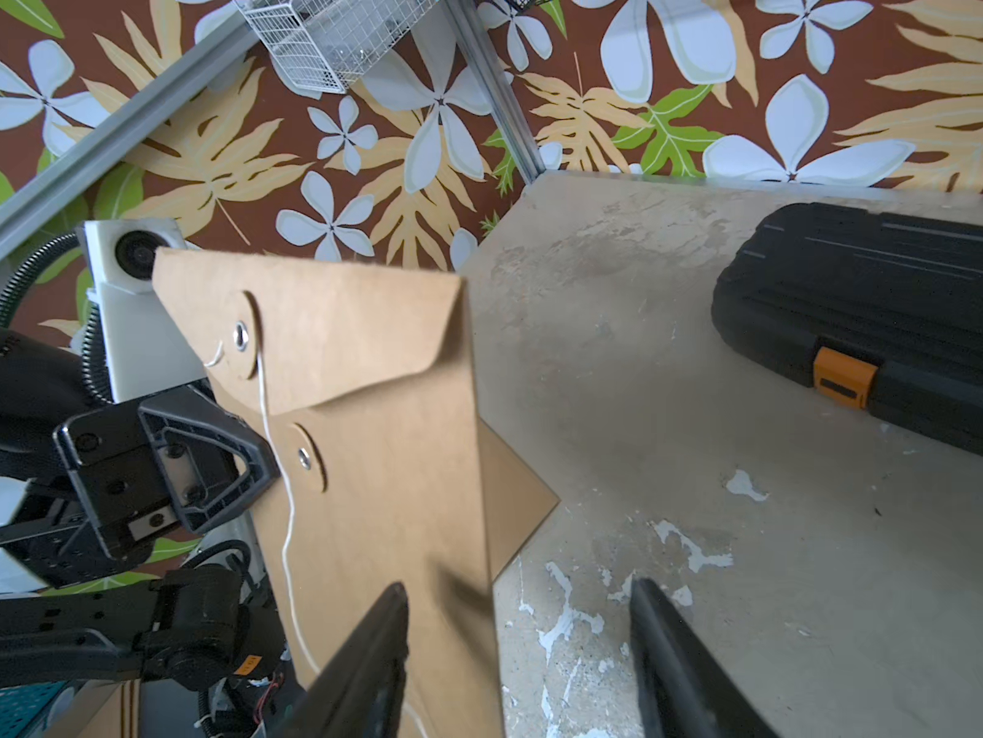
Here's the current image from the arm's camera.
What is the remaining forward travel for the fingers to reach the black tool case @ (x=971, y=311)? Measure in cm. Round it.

roughly 21 cm

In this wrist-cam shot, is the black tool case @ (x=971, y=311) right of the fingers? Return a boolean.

true

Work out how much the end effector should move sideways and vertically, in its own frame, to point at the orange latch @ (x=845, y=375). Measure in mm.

right 247 mm, down 57 mm

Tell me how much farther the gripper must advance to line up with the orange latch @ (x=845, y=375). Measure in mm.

roughly 218 mm

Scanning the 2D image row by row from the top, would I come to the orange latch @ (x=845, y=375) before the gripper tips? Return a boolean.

true

